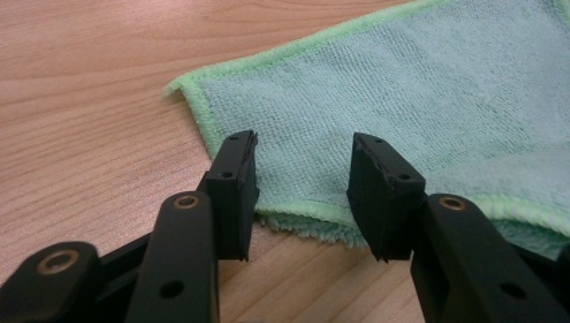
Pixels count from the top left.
Taking depth into account, what's the distance between pixel (522, 152) and pixel (296, 263)? Answer in centimeters. Tell me briefly.
Roughly 12.4 cm in a straight line.
Taking depth into account, what's the distance between pixel (94, 15) and pixel (144, 287)? Answer in centimeters. Tell me briefly.
Roughly 12.6 cm in a straight line.
Taking depth into account, what's the distance between pixel (448, 160) and pixel (386, 23)? Answer in centimeters. Tell me briefly.
Roughly 8.1 cm in a straight line.
Where along the depth axis is pixel (144, 287), counting from the camera? Answer in centimeters. Tell me briefly.
Around 5.0 cm.
Note to self: check how much farther pixel (522, 152) is from the camera than pixel (296, 263). Answer in centimeters. Tell me briefly.
Roughly 3.7 cm.
Estimate depth: pixel (386, 23). Answer in centimeters. Tell me briefly.
Maybe 15.5 cm.
depth of pixel (94, 15)
Answer in centimeters. Tell me briefly.
Somewhere near 12.4 cm.
Tell me the distance from the viewpoint to pixel (448, 160). Answer in centimeters. Answer in a sentence.
I'd say 12.4 cm.
